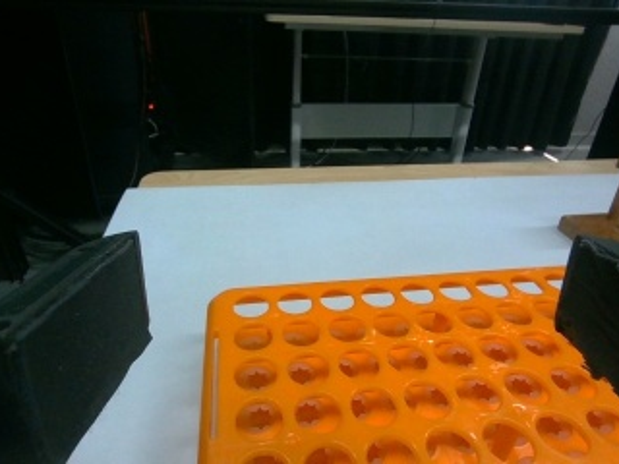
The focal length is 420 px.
Seen from the camera, pixel [521, 49] lies at a depth of 222.4cm.
The distance between the lens and the rack at [424, 377] is 17.9cm.
From where the picture was taken, pixel [101, 74] is about 124.1cm away.
From the viewpoint of this photo, pixel [575, 437] is 16.0cm away.
